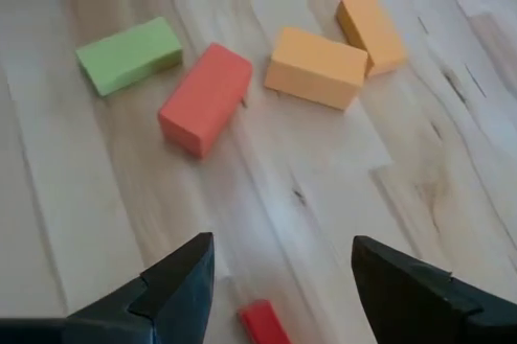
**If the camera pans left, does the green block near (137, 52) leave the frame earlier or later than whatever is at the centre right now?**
Later.

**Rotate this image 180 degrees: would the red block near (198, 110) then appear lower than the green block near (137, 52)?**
No.

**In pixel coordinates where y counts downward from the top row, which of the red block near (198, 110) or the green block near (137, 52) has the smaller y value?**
The green block.

